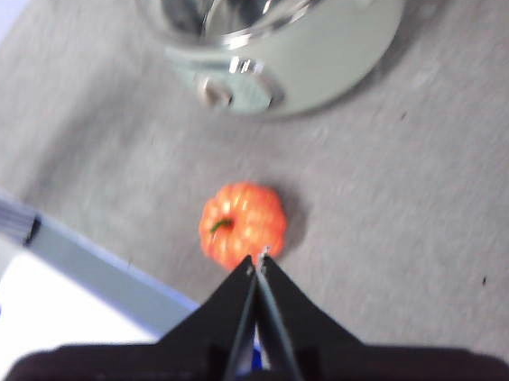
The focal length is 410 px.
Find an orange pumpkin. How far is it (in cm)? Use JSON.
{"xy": [243, 222], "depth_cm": 36.7}
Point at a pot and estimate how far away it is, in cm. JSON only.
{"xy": [271, 43], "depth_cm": 32.5}
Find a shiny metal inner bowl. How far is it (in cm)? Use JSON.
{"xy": [200, 7], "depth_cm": 47.2}
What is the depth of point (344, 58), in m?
0.362
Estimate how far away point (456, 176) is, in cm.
35.1
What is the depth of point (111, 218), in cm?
49.7
